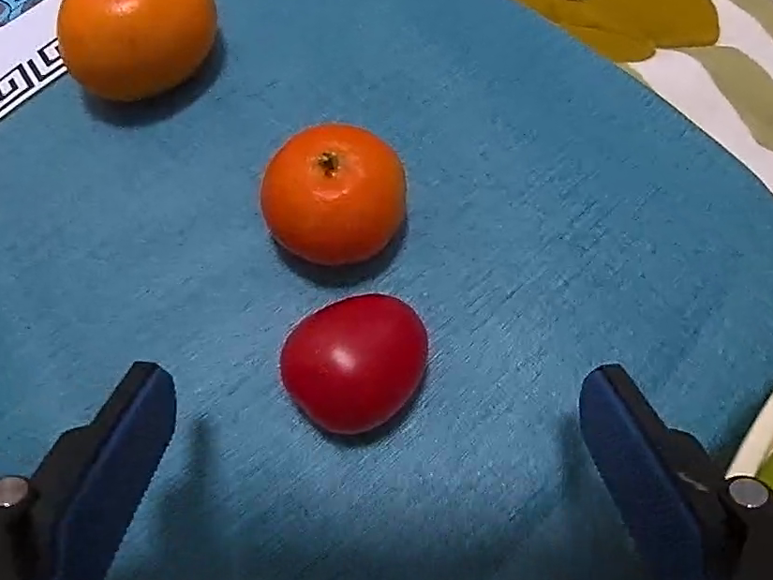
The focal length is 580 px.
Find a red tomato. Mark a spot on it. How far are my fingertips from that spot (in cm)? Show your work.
Where the fingertips would meet: at (379, 378), depth ≈ 12.9 cm
Red tomato: at (354, 359), depth ≈ 12.1 cm
Ahead = object depth - fingertip depth = 12.1 - 12.9 = -0.8 cm
Right of the fingertips ≈ -0.5 cm
Down from the fingertips ≈ -0.6 cm
Total distance = sqrt(ahead^2 + right^2 + down^2) = sqrt((-0.8)^2 + (-0.5)^2 + (-0.6)^2) = 1.1 cm
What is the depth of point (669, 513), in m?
0.067
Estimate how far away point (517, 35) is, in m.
0.210
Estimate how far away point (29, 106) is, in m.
0.196
